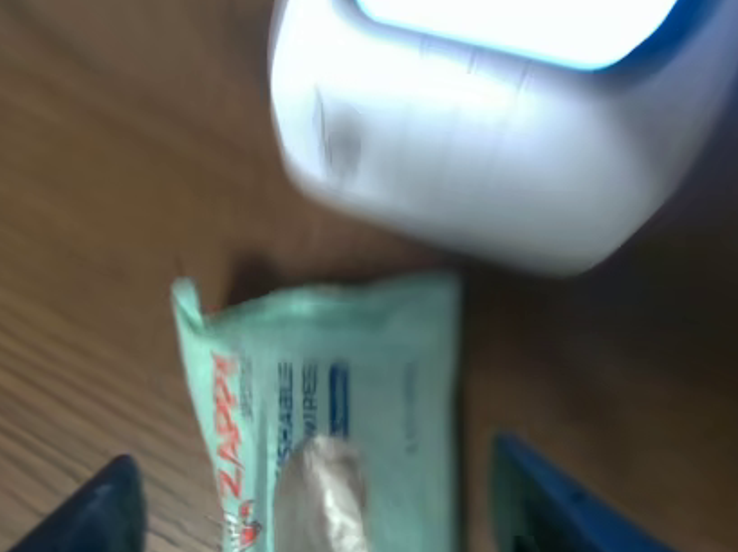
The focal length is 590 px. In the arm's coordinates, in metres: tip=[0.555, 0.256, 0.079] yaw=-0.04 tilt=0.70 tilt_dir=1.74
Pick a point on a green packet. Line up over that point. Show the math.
Green packet: at (322, 361)
Spot straight below the gripper: (337, 471)
Gap right in the image: about -0.004 m
Gap up in the image: about 0.029 m
Image right, in the arm's axes = (cos(yaw), sin(yaw)) = (cos(-0.04), sin(-0.04)) = (0.999, -0.040)
Image up, in the arm's axes = (-sin(yaw), cos(yaw)) = (0.040, 0.999)
Move = gap right * image right + gap up * image up = -0.004 * (0.999, -0.040) + 0.029 * (0.040, 0.999) = (-0.003, 0.029) m
Goal = tip + move = (0.555, 0.256) + (-0.003, 0.029) = (0.552, 0.285) m
Distance to move = sqrt((-0.003)^2 + 0.029^2) = 0.029 m
Already lined up (within 0.02 m)? 0.029 >= 0.02, so no
